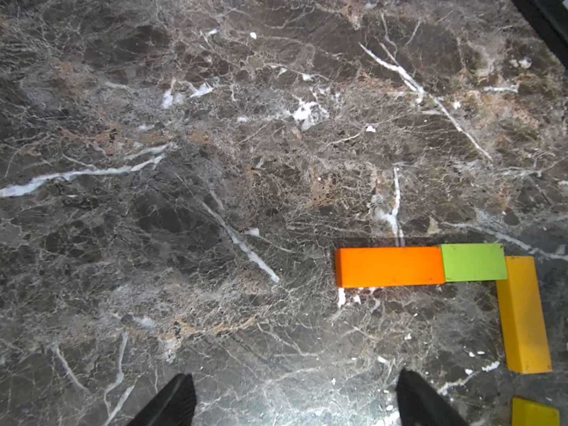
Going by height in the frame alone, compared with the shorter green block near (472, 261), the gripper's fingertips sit lower.
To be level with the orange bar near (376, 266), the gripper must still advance 12 centimeters.
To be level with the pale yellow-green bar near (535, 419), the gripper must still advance 6 centimeters.
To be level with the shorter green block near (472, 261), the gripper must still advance 13 centimeters.
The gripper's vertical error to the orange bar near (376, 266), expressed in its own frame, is 3 centimeters down.
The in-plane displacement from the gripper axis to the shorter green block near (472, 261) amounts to 15 centimeters right and 4 centimeters down.
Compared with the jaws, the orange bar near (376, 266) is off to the right.
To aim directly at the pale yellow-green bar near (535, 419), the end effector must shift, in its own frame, down.
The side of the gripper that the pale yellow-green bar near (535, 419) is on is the right.
